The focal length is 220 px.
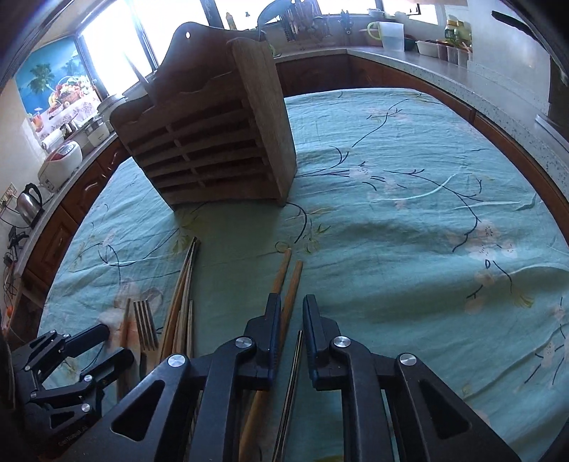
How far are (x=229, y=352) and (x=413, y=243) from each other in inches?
5.06

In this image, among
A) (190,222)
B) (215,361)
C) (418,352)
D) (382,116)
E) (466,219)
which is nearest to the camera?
(215,361)

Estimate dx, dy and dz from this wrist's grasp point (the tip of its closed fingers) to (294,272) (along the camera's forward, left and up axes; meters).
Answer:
(0.013, -0.003, 0.017)

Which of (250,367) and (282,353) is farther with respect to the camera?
(282,353)

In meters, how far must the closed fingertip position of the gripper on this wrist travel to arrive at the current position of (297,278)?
0.018

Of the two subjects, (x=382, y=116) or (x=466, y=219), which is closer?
(x=466, y=219)

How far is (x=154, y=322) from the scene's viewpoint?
0.466 feet

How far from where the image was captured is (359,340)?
10.7cm

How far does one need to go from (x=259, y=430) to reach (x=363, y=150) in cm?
25.4

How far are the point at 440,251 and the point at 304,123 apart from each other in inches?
9.69

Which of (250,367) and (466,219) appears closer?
(250,367)

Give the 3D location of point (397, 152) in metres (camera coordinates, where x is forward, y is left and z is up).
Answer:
(0.195, -0.114, 0.095)

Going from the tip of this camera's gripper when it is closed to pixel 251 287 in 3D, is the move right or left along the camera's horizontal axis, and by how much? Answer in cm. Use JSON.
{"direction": "left", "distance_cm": 2.6}

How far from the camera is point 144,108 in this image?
148 millimetres

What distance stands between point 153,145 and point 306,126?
19.9 centimetres

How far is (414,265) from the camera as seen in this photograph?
12.3 centimetres

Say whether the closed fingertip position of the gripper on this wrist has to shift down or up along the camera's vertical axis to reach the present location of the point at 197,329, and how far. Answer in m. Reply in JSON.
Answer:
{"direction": "down", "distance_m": 0.022}

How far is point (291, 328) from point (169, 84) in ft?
0.614

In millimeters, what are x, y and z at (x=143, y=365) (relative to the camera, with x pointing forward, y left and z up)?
(120, 111, -93)

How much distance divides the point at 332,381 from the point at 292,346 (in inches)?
1.97

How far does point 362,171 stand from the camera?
187 millimetres

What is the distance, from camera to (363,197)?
0.168m

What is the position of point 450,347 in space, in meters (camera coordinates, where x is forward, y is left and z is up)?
(0.087, -0.091, -0.058)

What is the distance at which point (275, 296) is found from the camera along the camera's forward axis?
0.386 ft

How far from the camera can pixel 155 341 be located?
131mm

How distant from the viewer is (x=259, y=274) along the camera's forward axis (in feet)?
0.486

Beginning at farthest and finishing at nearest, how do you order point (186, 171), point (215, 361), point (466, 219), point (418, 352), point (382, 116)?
point (382, 116) > point (186, 171) > point (466, 219) > point (418, 352) > point (215, 361)
